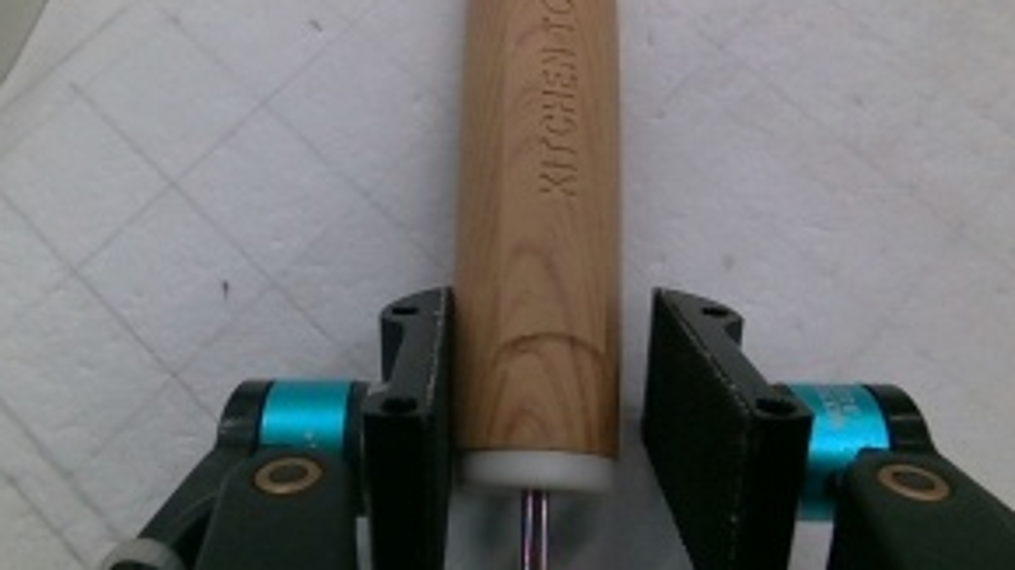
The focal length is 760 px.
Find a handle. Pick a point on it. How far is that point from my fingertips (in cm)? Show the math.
Where the fingertips would meet: at (544, 372), depth ≈ 11.4 cm
Handle: at (544, 166), depth ≈ 9.0 cm
Ahead = object depth − fingertip depth = 9.0 − 11.4 = -2.4 cm
Right of the fingertips ≈ -0.2 cm
Down from the fingertips ≈ -2.6 cm
Distance = √(ahead² + right² + down²) = √((-2.4)² + (-0.2)² + (-2.6)²) = 3.5 cm
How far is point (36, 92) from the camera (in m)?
0.124
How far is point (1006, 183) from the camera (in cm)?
11.9
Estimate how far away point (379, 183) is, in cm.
11.9
